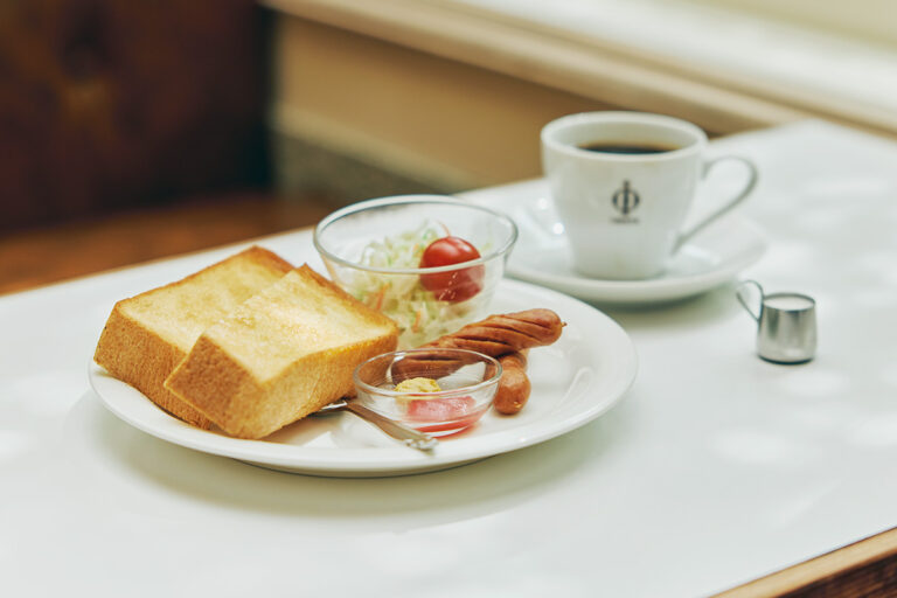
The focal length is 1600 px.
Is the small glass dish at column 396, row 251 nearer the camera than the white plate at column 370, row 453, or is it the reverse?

The white plate.

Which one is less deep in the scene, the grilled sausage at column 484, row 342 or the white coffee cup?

The grilled sausage.

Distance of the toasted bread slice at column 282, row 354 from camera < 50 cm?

No.

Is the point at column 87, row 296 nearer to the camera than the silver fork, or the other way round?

The silver fork.

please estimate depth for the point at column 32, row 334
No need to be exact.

About 86 cm.

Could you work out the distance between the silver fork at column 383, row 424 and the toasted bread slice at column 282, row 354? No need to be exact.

About 5 cm.

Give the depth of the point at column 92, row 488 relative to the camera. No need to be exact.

About 71 cm.

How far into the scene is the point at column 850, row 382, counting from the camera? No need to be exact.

About 81 cm.

